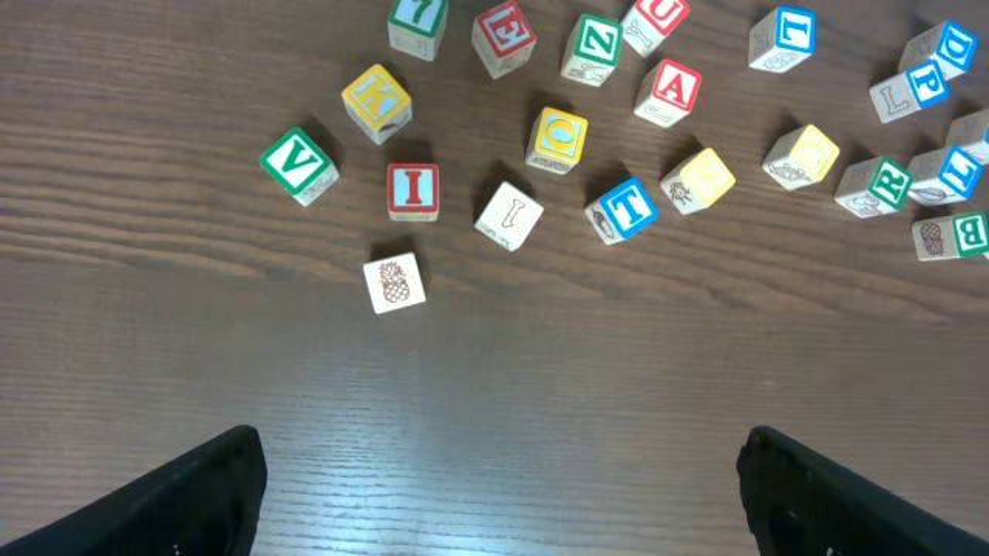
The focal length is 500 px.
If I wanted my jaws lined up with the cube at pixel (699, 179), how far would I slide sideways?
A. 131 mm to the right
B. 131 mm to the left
A

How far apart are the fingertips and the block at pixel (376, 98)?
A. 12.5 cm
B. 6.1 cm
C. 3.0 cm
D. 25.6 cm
D

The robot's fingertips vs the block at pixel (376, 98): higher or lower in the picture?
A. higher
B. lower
B

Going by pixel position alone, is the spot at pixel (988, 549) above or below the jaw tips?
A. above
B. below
B

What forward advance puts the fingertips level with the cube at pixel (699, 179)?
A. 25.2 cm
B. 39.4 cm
A

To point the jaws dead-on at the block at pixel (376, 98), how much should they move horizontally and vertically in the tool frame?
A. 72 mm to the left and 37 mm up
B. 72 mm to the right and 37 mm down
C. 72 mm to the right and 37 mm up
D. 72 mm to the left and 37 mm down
A

